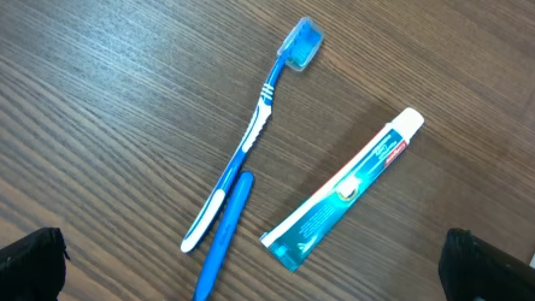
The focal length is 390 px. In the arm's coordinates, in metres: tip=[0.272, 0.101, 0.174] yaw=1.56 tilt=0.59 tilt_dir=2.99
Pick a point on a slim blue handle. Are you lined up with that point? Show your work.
Slim blue handle: pixel (236, 200)
Where the gripper would land: (227, 190)
Gap right in the image ≈ 0.006 m
Gap up in the image ≈ -0.006 m
Image right, in the arm's axes = (cos(yaw), sin(yaw)) = (cos(1.56), sin(1.56)) = (0.011, 1.000)
Image up, in the arm's axes = (-sin(yaw), cos(yaw)) = (-1.000, 0.011)
Move = gap right × image right + gap up × image up = 0.006 × (0.011, 1.000) + (-0.006) × (-1.000, 0.011) = (0.006, 0.006) m
Goal = tip + move = (0.272, 0.101) + (0.006, 0.006) = (0.278, 0.107) m
Distance to move = √(0.006² + 0.006²) = 0.008 m
Lined up (within 0.02 m)? 0.008 < 0.02, so yes
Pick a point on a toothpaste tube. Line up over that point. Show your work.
Toothpaste tube: pixel (293, 238)
Where the gripper would land: (227, 190)
Gap right in the image ≈ 0.045 m
Gap up in the image ≈ -0.034 m
Image right, in the arm's axes = (cos(yaw), sin(yaw)) = (cos(1.56), sin(1.56)) = (0.011, 1.000)
Image up, in the arm's axes = (-sin(yaw), cos(yaw)) = (-1.000, 0.011)
Move = gap right × image right + gap up × image up = 0.045 × (0.011, 1.000) + (-0.034) × (-1.000, 0.011) = (0.034, 0.045) m
Goal = tip + move = (0.272, 0.101) + (0.034, 0.045) = (0.306, 0.146) m
Distance to move = √(0.034² + 0.045²) = 0.056 m
Lined up before the move (within 0.02 m)? 0.056 ≥ 0.02, so no
